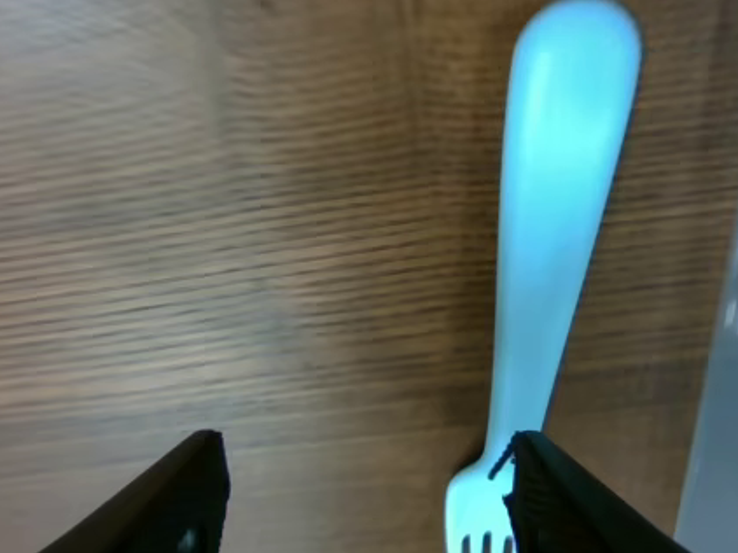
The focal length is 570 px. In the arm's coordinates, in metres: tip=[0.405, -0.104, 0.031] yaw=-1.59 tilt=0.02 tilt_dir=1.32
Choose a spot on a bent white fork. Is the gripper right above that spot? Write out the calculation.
Bent white fork: pixel (576, 60)
Spot straight below the gripper: (374, 327)
Error right in the image ≈ 0.035 m
Error up in the image ≈ 0.061 m
Image right, in the arm's axes = (cos(yaw), sin(yaw)) = (cos(-1.59), sin(-1.59)) = (-0.019, -1.000)
Image up, in the arm's axes = (-sin(yaw), cos(yaw)) = (1.000, -0.019)
Move = error right × image right + error up × image up = 0.035 × (-0.019, -1.000) + 0.061 × (1.000, -0.019) = (0.060, -0.036) m
Goal = tip + move = (0.405, -0.104) + (0.060, -0.036) = (0.465, -0.140) m
Length of the move = √(0.060² + (-0.036)²) = 0.070 m
Lined up (within 0.02 m)? 0.070 ≥ 0.02, so no
